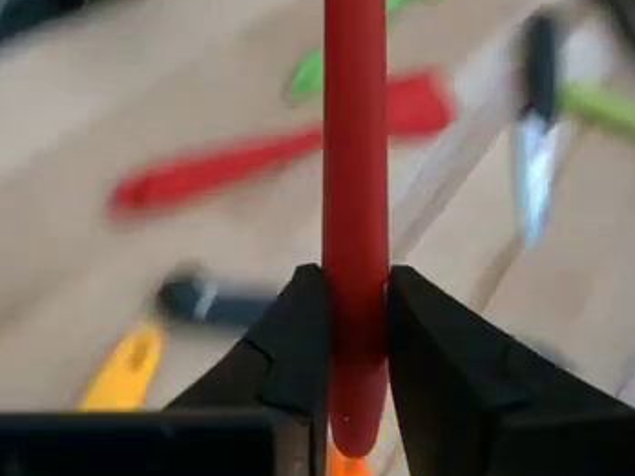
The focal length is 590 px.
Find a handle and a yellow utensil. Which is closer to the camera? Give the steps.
Handle: at (179, 179), depth ≈ 24.4 cm
Yellow utensil: at (115, 394), depth ≈ 19.9 cm
Comparison: 19.9 < 24.4
Answer: yellow utensil
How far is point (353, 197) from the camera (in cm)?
9.8
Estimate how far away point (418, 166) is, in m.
0.317
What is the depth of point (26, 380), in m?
0.196
